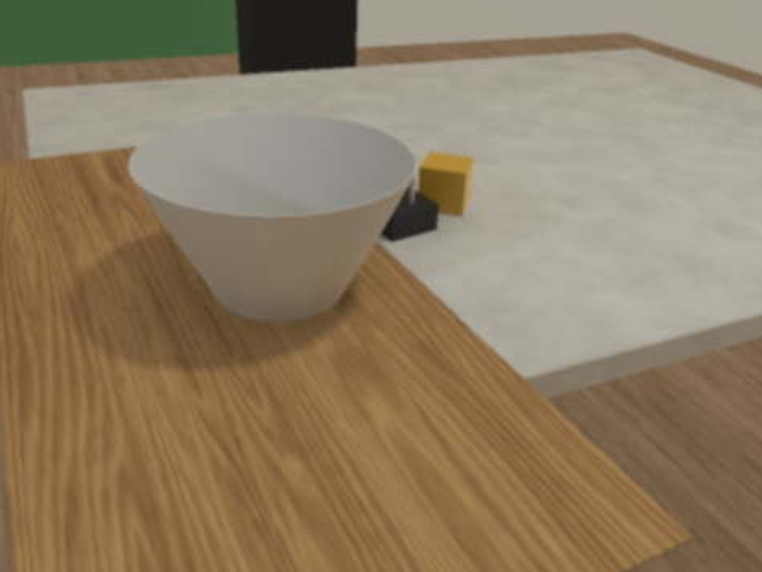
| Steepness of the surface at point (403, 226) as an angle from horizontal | 90 degrees |
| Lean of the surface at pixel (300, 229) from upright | 23 degrees |
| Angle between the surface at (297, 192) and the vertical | 26 degrees |
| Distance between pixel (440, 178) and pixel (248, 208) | 7.7 in |
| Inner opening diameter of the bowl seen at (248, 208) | 8.0 in |
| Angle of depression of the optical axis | 31 degrees |
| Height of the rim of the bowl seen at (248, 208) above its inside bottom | 4.2 in |
